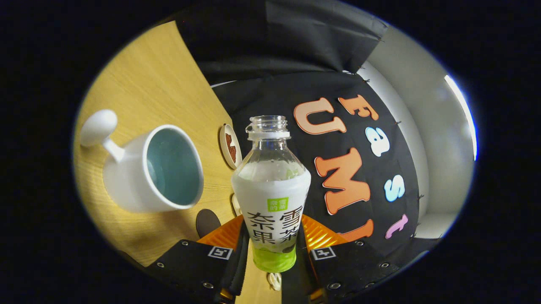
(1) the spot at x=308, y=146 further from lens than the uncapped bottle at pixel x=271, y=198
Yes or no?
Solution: Yes.
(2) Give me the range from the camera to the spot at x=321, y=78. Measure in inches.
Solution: Approx. 34.4 inches.
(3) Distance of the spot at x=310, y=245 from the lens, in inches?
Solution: Approx. 3.1 inches.
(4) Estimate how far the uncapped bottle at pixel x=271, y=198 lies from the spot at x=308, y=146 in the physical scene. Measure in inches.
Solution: Approx. 25.4 inches.
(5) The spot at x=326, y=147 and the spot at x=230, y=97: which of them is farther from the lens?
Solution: The spot at x=230, y=97.
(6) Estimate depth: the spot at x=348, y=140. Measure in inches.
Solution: Approx. 27.7 inches.
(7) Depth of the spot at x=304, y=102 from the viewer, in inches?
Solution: Approx. 31.3 inches.
